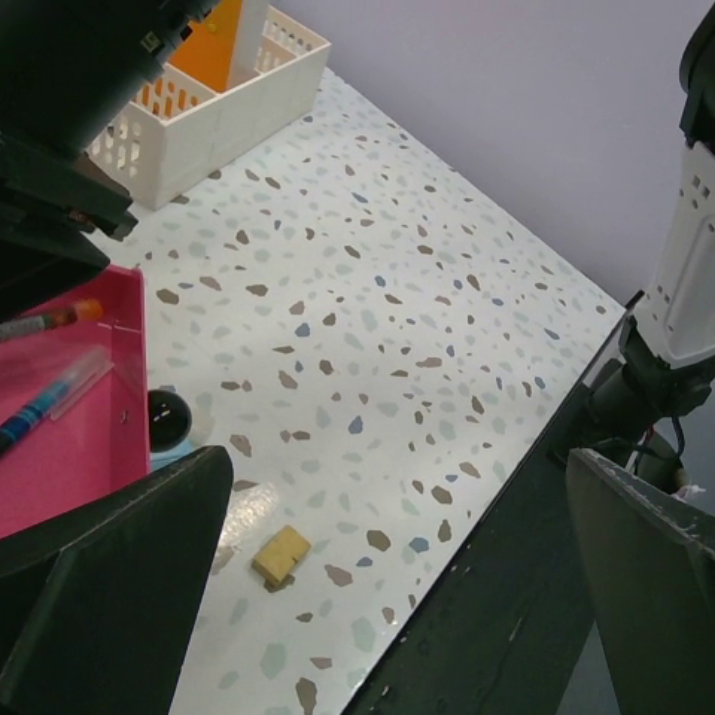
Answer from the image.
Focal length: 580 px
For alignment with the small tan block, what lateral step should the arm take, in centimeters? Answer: Just about 8.3 centimeters to the left.
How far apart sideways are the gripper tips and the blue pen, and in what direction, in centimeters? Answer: Roughly 16.1 centimeters to the left for the blue pen.
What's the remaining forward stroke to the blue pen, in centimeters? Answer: About 9.1 centimeters along the axis.
